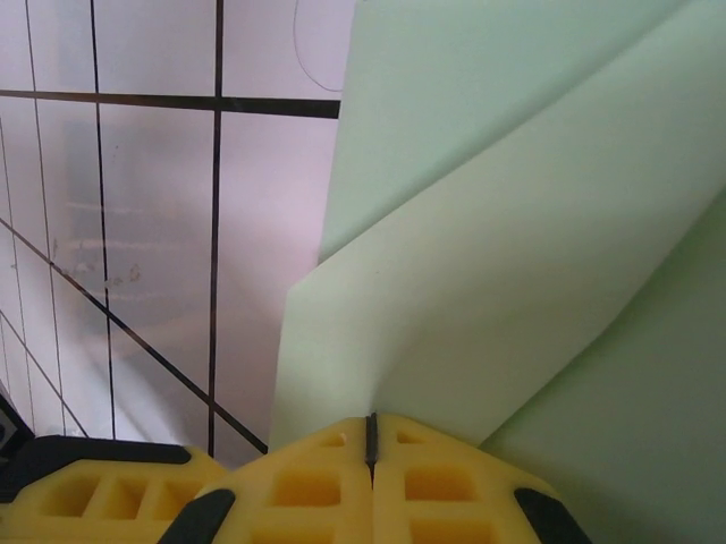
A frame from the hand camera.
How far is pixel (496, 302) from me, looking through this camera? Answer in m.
about 0.075 m
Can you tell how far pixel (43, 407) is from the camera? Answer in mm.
about 363 mm
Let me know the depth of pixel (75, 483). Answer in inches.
about 4.0 in
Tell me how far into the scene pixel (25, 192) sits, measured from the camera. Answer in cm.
about 30.5 cm
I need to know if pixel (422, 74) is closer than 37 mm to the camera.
no
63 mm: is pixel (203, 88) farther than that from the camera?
yes
